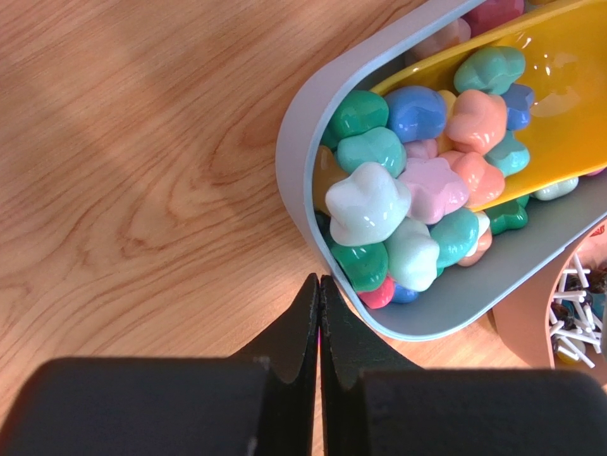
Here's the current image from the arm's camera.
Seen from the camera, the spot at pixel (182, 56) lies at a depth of 132 millimeters.
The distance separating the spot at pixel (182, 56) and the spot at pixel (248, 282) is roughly 85 millimeters.
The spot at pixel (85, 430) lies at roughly 31 millimeters from the camera.
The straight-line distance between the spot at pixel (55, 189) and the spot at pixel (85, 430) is 122 millimeters.
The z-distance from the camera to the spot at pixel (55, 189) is 133 millimeters.
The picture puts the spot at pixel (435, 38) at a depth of 133 millimeters.
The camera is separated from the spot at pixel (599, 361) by 213 millimeters.
